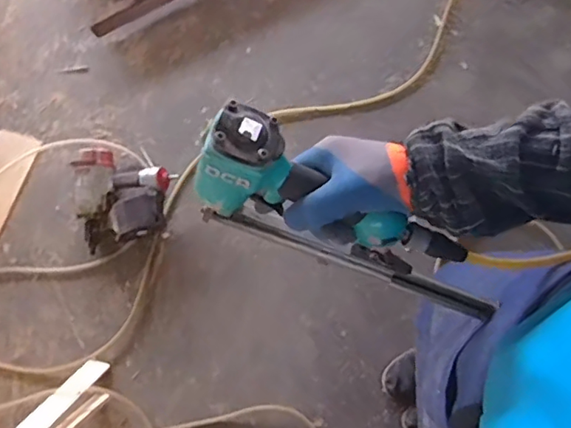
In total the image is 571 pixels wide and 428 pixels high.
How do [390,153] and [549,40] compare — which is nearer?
[390,153]

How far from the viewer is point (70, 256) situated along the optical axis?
164.8cm

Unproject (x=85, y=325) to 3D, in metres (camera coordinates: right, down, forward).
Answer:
(-0.582, 0.324, 1.614)

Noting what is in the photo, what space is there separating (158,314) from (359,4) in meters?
1.148

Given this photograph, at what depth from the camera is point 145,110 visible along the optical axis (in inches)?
68.30

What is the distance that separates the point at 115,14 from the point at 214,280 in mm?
933

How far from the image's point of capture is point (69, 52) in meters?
1.847

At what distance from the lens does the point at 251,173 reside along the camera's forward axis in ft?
1.448

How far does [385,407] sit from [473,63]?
1.068 m

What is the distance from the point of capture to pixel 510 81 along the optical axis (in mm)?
1633

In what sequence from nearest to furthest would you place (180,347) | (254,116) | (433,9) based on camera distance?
(254,116)
(180,347)
(433,9)

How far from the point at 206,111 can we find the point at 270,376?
83.3 centimetres

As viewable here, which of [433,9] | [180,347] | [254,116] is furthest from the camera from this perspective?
[433,9]

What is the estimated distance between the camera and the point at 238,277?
1622mm

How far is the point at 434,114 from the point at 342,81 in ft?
1.001

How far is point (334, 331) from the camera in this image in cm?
157.1

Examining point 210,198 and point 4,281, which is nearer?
point 210,198

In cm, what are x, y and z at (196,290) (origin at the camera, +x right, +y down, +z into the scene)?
(-26.4, 22.7, 162.0)

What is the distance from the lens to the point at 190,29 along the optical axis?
6.049ft

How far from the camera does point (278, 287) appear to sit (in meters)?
1.608

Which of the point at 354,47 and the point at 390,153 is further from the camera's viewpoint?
the point at 354,47

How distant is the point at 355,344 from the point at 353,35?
95.4 cm

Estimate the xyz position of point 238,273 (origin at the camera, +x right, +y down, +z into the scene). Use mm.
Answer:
(-140, 178, 1625)
